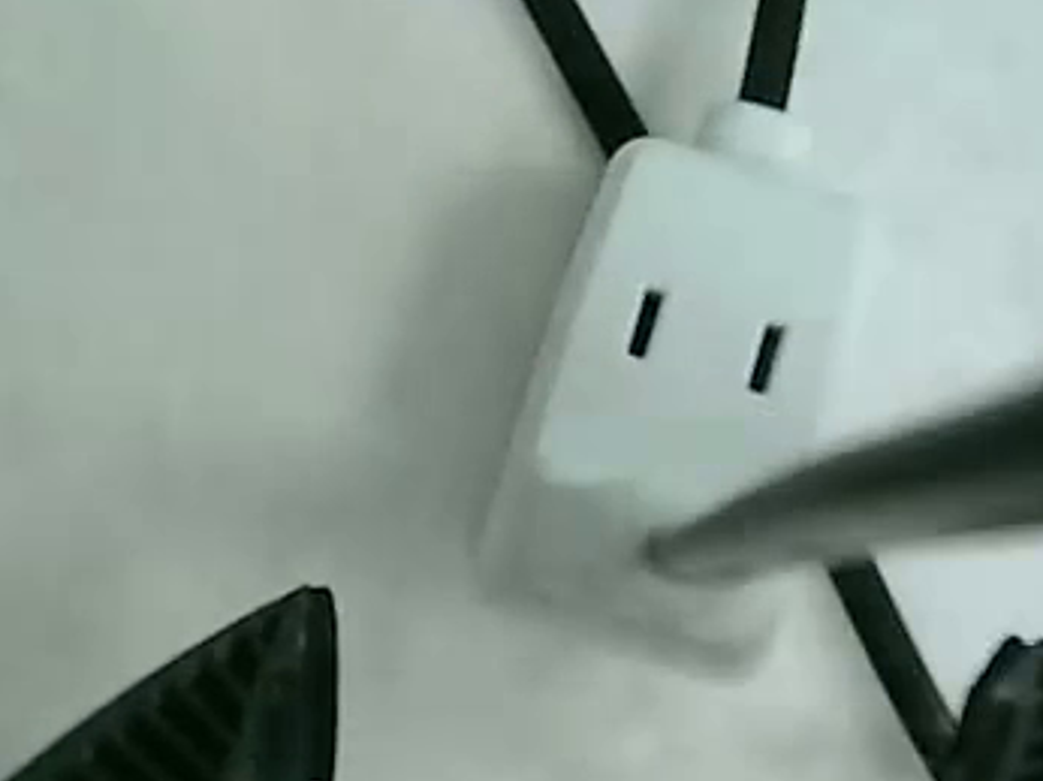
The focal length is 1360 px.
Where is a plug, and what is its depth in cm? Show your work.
Position in the image: (679, 381)
Opposite edges: (549, 329), (819, 415)
Apparent size = sqrt((819 - 549)^2 + (415 - 329)^2) = 283 px
True size: about 2.8 cm
Depth = focal length * true size / apparent size = 1360 * 2.8 / 283 = 13.5 cm
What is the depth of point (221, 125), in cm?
15.0
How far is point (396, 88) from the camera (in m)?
0.152
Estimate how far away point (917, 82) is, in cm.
15.6
